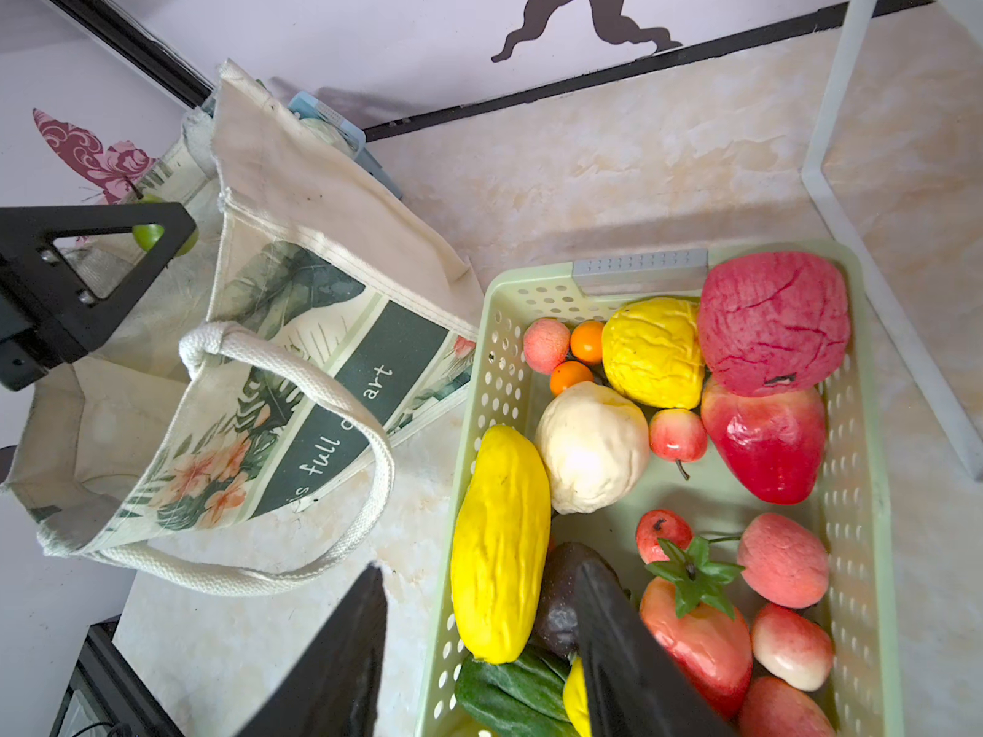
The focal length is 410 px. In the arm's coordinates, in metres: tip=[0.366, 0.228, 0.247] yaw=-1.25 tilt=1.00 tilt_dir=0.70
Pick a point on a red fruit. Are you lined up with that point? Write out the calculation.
Red fruit: at (768, 433)
Spot straight below the gripper: (644, 559)
Offset right in the image ~ 0.082 m
Offset up in the image ~ 0.059 m
Image right, in the arm's axes = (cos(yaw), sin(yaw)) = (cos(-1.25), sin(-1.25)) = (0.315, -0.949)
Image up, in the arm's axes = (-sin(yaw), cos(yaw)) = (0.949, 0.315)
Move = offset right * image right + offset up * image up = 0.082 * (0.315, -0.949) + 0.059 * (0.949, 0.315) = (0.082, -0.059) m
New position = tip + move = (0.366, 0.228) + (0.082, -0.059) = (0.448, 0.169) m
Distance to move = sqrt(0.082**2 + (-0.059)**2) = 0.101 m
Lined up (within 0.02 m)? 0.101 >= 0.02, so no
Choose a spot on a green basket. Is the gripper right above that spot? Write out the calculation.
Green basket: at (846, 510)
Spot straight below the gripper: (644, 559)
Offset right in the image ~ 0.104 m
Offset up in the image ~ 0.021 m
Image right, in the arm's axes = (cos(yaw), sin(yaw)) = (cos(-1.25), sin(-1.25)) = (0.315, -0.949)
Image up, in the arm's axes = (-sin(yaw), cos(yaw)) = (0.949, 0.315)
Move = offset right * image right + offset up * image up = 0.104 * (0.315, -0.949) + 0.021 * (0.949, 0.315) = (0.053, -0.092) m
New position = tip + move = (0.366, 0.228) + (0.053, -0.092) = (0.419, 0.136) m
Distance to move = sqrt(0.053**2 + (-0.092)**2) = 0.106 m
Lined up (within 0.02 m)? 0.106 >= 0.02, so no
